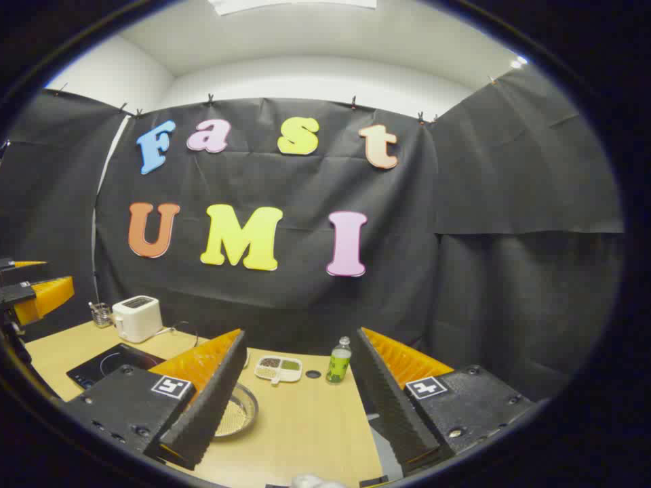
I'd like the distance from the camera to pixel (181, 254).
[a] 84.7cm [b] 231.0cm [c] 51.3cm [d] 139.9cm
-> a
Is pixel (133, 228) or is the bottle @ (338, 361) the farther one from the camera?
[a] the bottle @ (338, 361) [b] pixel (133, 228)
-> b
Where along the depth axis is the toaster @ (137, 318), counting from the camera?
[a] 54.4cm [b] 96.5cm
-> a
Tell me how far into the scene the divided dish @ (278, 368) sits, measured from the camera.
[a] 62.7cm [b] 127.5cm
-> a
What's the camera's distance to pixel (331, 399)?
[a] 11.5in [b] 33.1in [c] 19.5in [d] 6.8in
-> c
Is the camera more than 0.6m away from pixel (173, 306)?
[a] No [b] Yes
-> b
